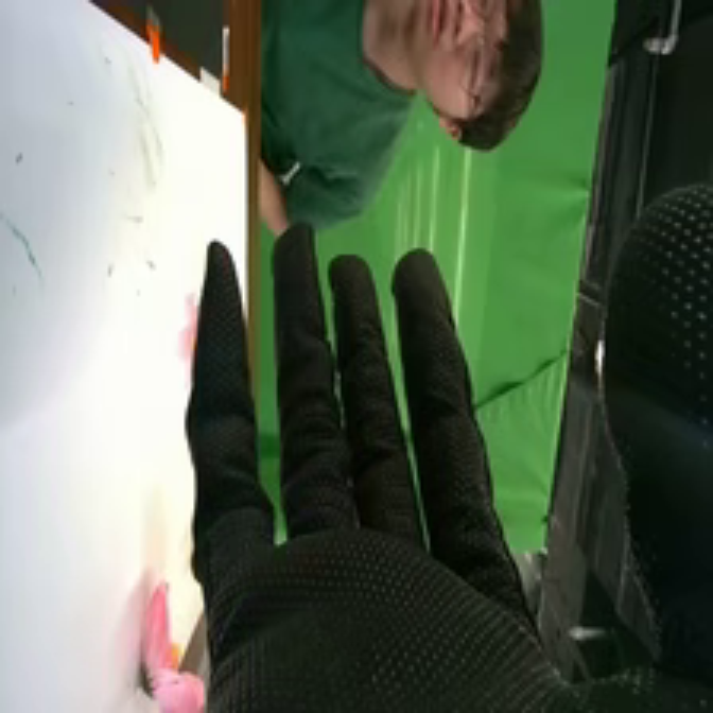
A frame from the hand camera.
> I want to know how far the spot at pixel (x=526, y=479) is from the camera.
Roughly 150.7 centimetres.
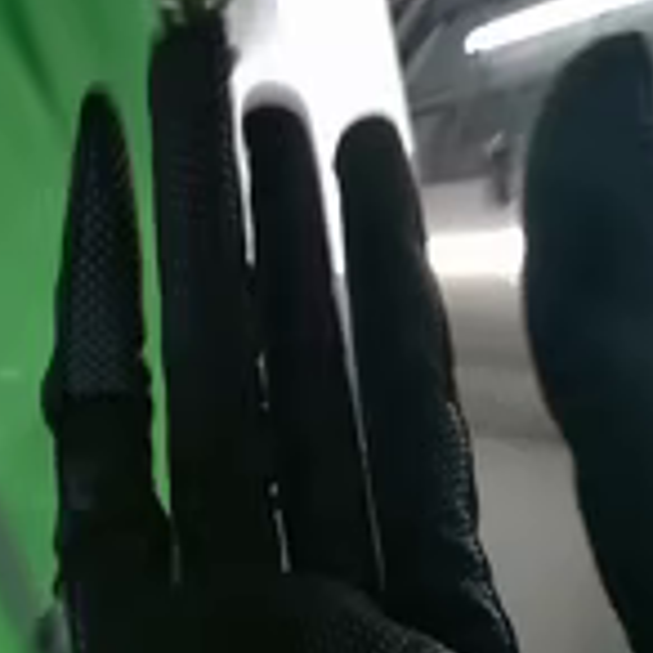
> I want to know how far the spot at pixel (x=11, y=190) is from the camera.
Roughly 115.3 centimetres.
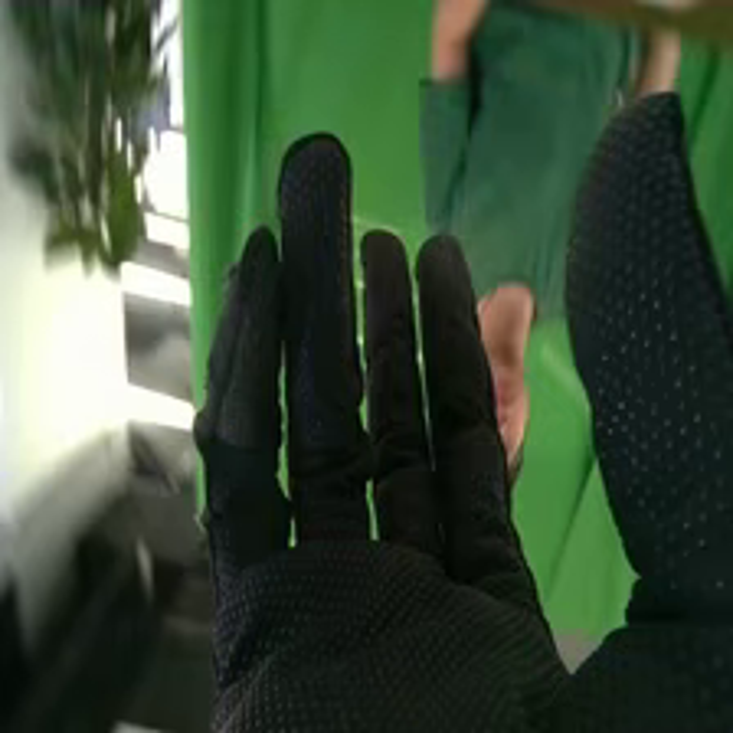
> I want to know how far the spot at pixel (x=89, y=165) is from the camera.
Roughly 231.8 centimetres.
